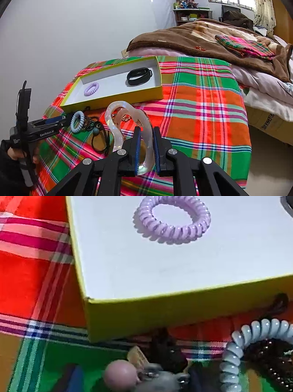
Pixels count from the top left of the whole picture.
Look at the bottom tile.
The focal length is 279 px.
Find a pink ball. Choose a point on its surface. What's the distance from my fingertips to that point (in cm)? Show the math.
Where the fingertips would meet: pixel (132, 370), depth: about 13.1 cm
Pink ball: pixel (120, 377), depth: about 11.2 cm
Forward = object depth - fingertip depth = 11.2 - 13.1 = -1.9 cm
Right of the fingertips: about -0.5 cm
Down from the fingertips: about -0.2 cm
Distance = sqrt(forward^2 + right^2 + down^2) = sqrt((-1.9)^2 + (-0.5)^2 + (-0.2)^2) = 2.0 cm
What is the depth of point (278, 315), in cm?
14.8
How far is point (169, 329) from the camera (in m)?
0.14
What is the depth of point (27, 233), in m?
0.17
